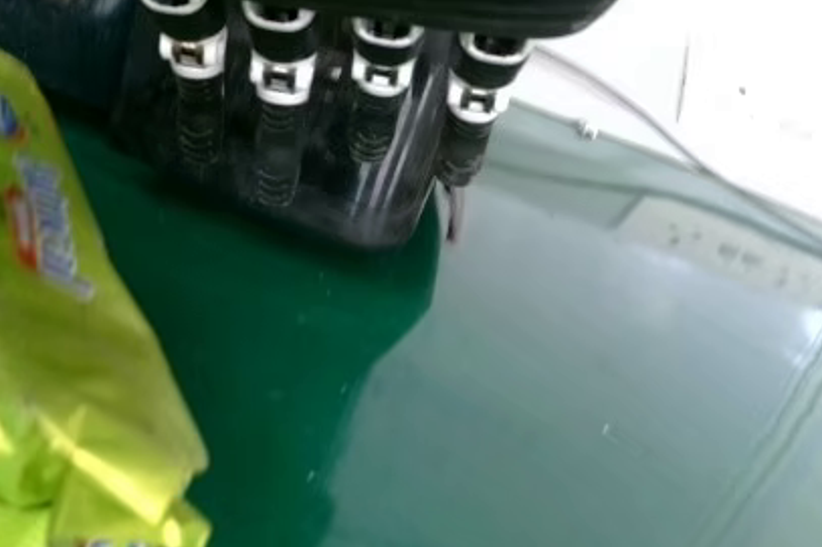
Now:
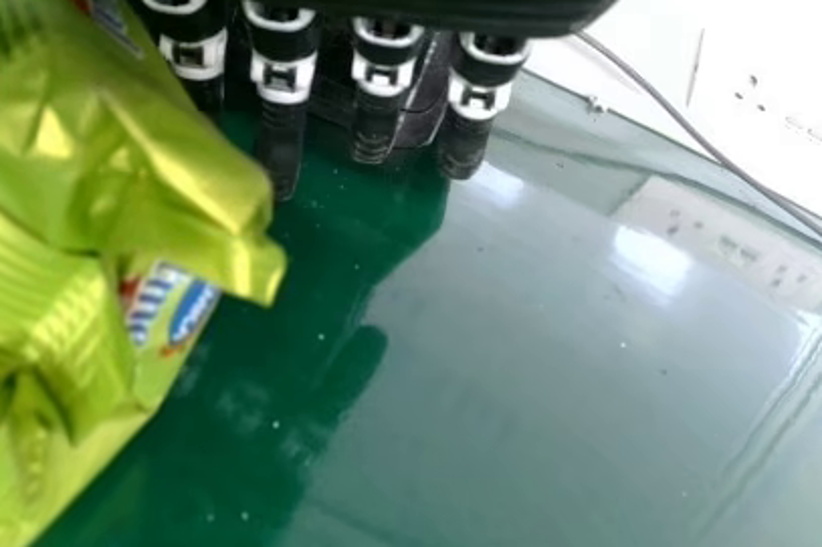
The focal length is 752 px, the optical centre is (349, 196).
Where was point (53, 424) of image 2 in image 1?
out of view
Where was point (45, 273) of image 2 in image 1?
[9, 523]
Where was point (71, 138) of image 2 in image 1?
[11, 439]
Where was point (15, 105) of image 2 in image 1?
out of view
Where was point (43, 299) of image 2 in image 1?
[11, 542]
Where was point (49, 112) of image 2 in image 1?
out of view
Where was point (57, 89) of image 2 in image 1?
out of view
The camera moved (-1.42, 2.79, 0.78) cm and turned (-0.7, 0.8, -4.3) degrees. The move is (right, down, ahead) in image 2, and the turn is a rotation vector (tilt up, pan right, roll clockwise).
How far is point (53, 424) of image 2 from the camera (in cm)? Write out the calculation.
Match in image 1: out of view, so can't triangulate
Depth by eye ≈ 7.5 cm
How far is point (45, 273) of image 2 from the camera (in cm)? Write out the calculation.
Match in image 1: (9, 523)
Lens distortion: too large to triangulate
Depth by eye ≈ 7.5 cm
